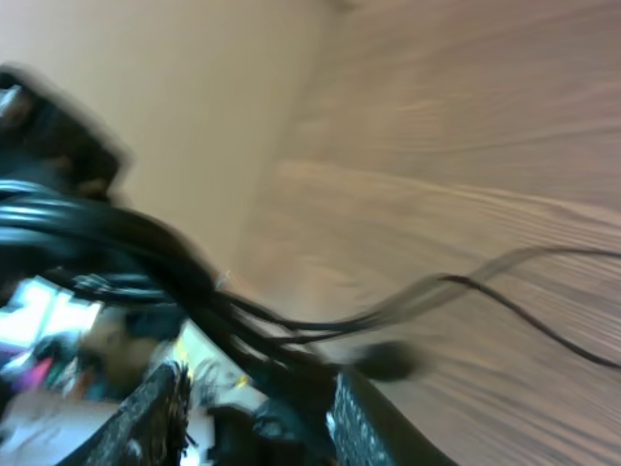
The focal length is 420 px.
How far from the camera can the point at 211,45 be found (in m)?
0.90

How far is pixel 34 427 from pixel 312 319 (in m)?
0.40

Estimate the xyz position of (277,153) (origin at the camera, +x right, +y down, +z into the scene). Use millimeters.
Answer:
(-81, -192, 1010)

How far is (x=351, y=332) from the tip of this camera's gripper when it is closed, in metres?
0.49

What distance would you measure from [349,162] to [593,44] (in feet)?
1.21

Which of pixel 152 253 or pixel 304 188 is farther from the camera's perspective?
pixel 304 188

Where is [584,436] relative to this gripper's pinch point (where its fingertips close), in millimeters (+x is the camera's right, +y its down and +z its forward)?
(211, 117, 237)

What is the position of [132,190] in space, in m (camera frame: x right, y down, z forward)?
(-0.388, -0.092, 0.880)

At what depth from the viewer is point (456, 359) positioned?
17.26 inches

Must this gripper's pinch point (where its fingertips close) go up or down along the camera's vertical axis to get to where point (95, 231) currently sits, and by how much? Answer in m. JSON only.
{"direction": "up", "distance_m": 0.035}

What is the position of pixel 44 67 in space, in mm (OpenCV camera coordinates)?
(-520, -324, 767)

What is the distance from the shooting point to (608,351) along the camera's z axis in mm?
340

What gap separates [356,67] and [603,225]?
0.60 m

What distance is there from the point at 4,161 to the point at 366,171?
58.1 centimetres

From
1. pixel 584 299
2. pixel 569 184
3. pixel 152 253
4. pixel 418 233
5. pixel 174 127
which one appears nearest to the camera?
pixel 152 253

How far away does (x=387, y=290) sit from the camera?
1.808ft

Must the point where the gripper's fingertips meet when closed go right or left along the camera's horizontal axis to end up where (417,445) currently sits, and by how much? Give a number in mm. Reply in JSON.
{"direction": "right", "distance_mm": 25}

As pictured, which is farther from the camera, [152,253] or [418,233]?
[418,233]

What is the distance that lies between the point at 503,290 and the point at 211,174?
695 mm

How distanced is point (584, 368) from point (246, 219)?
766 millimetres

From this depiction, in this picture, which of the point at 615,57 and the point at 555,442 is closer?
the point at 555,442

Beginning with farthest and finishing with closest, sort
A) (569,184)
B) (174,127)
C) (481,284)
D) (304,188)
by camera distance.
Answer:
(174,127) → (304,188) → (481,284) → (569,184)

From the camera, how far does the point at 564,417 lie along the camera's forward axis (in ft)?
1.13

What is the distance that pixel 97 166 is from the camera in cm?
19.4

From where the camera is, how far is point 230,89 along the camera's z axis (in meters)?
0.93

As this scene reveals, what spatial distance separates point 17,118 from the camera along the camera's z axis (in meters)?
0.16

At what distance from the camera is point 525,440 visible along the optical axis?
14.17 inches
